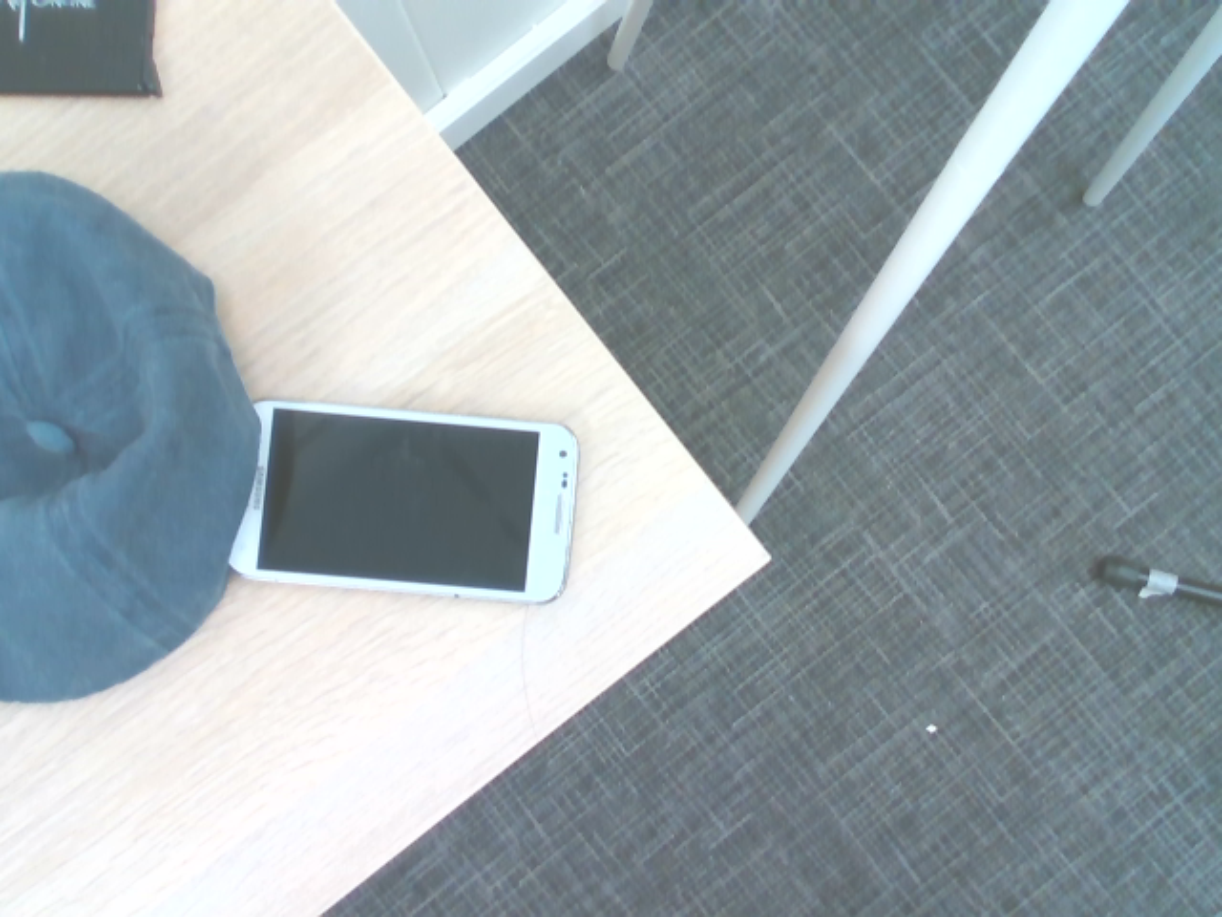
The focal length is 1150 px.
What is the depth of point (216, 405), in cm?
38.1
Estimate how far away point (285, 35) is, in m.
0.447
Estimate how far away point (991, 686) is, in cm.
113.8
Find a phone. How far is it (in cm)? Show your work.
Pixel: (371, 497)
Edges: (252, 488), (572, 516)
Apparent size = √((572 − 252)² + (516 − 488)²) = 321 px
True size ≈ 11.6 cm
Distance from the camera = focal length × true size ÷ apparent size = 1150 × 11.6 ÷ 321 = 41.6 cm
